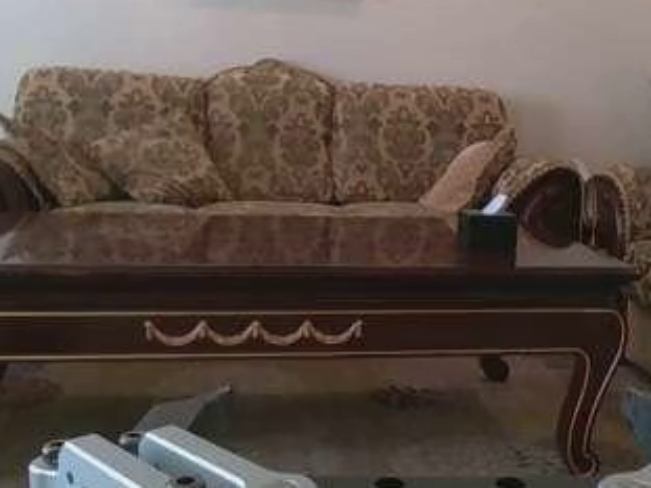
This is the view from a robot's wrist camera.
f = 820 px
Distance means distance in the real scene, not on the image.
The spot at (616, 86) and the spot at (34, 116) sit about 268 centimeters from each other.
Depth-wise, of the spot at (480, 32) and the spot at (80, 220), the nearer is the spot at (80, 220).
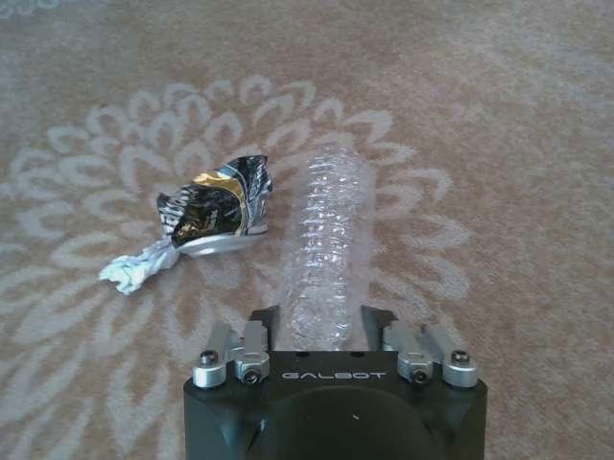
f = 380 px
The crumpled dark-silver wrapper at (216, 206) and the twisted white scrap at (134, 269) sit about 8 centimeters from each other.
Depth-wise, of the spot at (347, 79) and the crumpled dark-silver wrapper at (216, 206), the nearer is the crumpled dark-silver wrapper at (216, 206).
